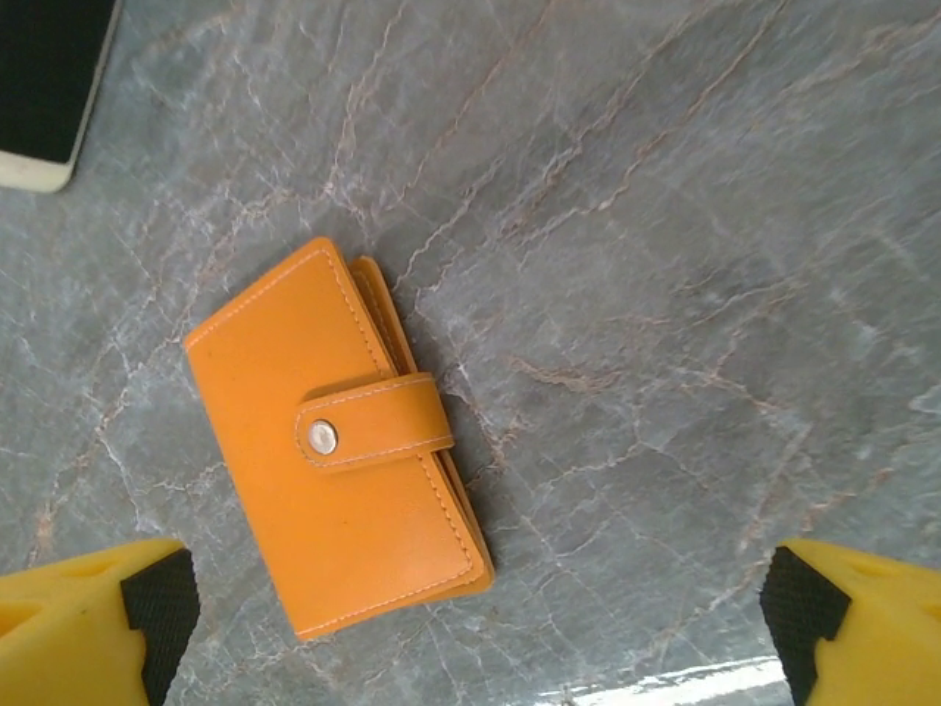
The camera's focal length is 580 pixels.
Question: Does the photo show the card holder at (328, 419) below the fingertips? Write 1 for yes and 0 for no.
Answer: 0.

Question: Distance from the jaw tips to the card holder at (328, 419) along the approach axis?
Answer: That'd be 6.7 centimetres.

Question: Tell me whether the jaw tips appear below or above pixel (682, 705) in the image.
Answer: In the image, the jaw tips are above pixel (682, 705).

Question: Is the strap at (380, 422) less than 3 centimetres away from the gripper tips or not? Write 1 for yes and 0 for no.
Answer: 0

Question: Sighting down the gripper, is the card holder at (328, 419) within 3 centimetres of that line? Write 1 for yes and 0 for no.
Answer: 0

